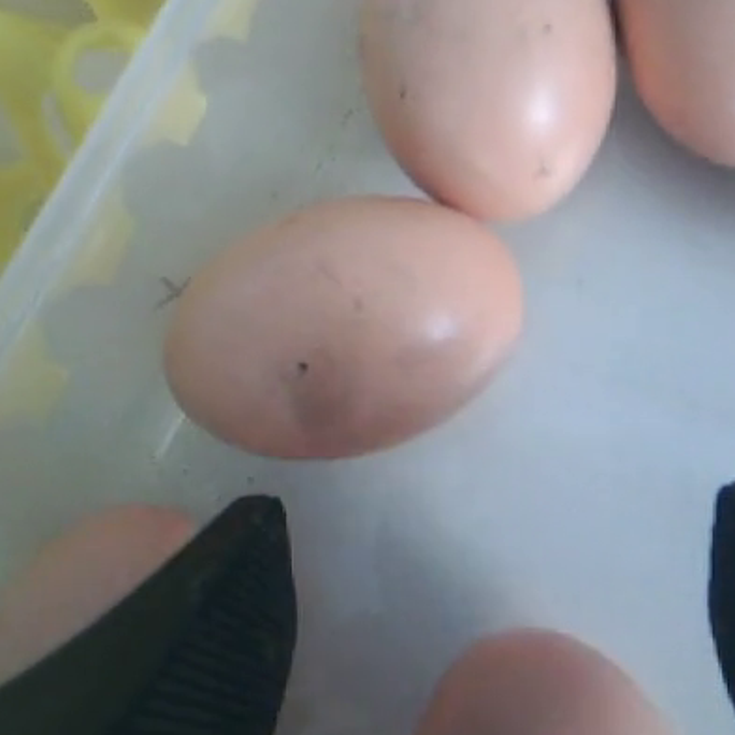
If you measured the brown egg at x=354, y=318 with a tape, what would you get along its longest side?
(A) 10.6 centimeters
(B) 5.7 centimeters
B
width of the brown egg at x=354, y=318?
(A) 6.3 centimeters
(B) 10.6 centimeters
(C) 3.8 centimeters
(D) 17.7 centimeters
C
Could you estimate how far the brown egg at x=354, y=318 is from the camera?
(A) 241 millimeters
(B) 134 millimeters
B
